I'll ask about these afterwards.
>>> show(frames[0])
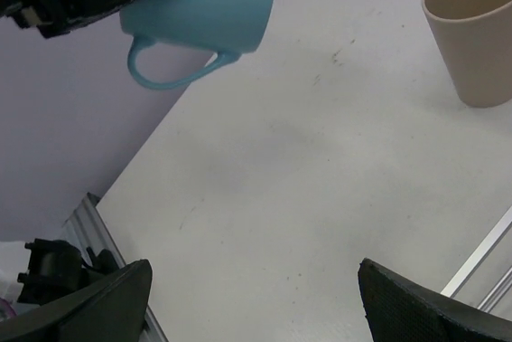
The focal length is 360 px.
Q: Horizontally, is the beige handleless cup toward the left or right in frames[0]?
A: Right.
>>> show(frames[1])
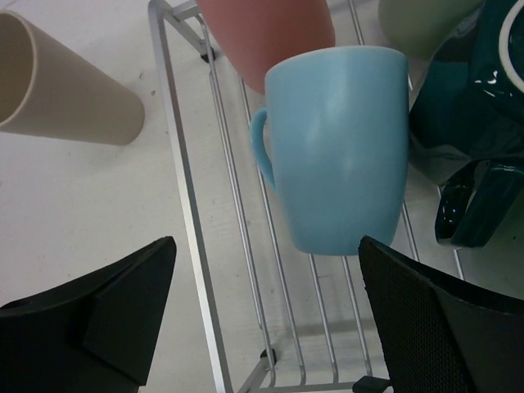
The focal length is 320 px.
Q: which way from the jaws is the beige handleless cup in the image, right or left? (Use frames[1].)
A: Left.
